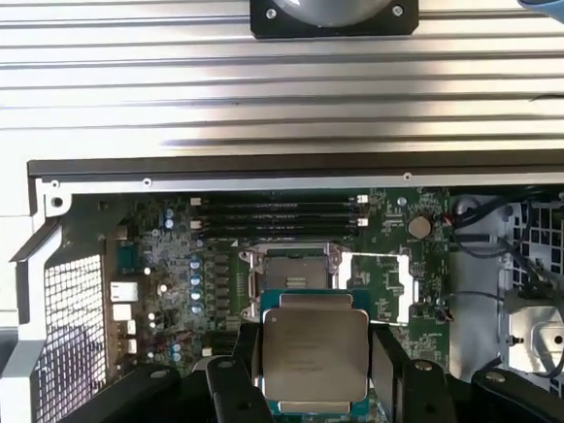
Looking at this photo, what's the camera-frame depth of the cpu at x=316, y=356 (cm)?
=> 15
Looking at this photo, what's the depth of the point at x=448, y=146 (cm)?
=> 21
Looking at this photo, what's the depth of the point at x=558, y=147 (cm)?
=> 21
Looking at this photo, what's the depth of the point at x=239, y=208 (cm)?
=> 35
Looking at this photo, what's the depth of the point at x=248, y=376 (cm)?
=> 11
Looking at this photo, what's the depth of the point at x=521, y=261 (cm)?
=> 34
